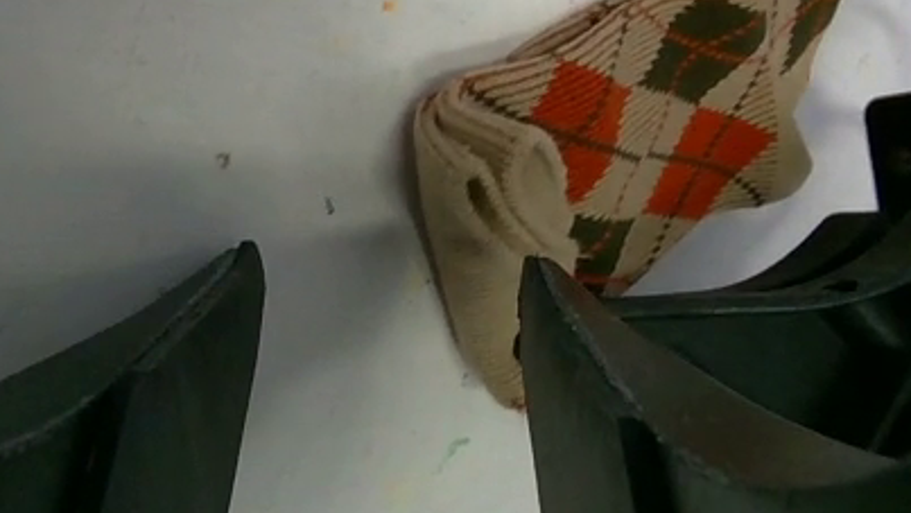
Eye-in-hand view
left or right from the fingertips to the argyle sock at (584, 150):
right
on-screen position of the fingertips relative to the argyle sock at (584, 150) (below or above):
below
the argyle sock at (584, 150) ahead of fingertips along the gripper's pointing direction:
1.9 in
